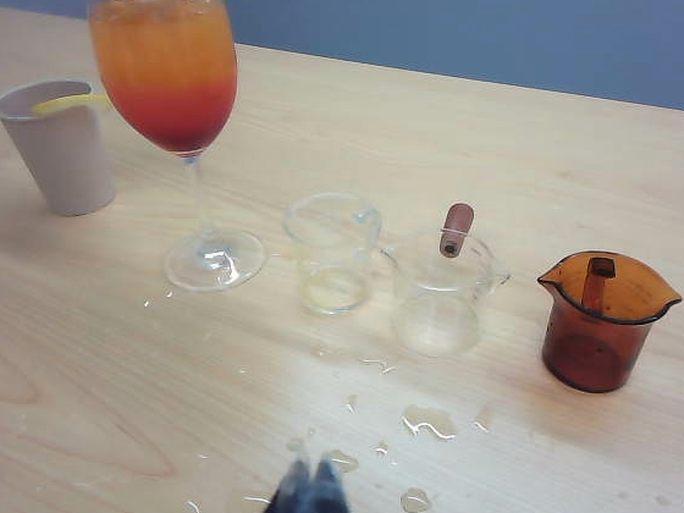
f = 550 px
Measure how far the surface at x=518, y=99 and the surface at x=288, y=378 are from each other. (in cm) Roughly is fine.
46 centimeters.
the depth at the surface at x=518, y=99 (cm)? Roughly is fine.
64 centimeters.
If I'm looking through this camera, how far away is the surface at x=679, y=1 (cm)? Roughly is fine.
55 centimeters.
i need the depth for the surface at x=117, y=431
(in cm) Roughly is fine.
31 centimeters.
